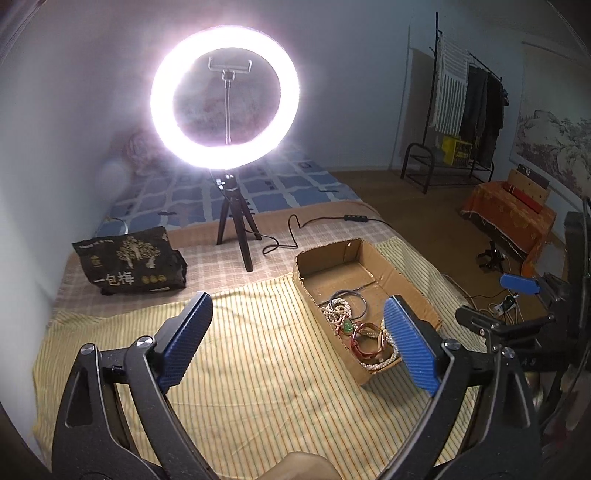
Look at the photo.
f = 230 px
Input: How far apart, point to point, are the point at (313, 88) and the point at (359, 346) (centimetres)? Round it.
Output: 175 centimetres.
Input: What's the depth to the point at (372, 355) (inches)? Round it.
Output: 12 inches.
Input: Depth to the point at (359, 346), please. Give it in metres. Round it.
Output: 0.33 metres.
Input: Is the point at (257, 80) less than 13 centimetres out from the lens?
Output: No.
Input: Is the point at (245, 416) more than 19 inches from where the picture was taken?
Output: No.
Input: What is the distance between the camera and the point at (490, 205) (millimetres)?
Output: 1180 millimetres.
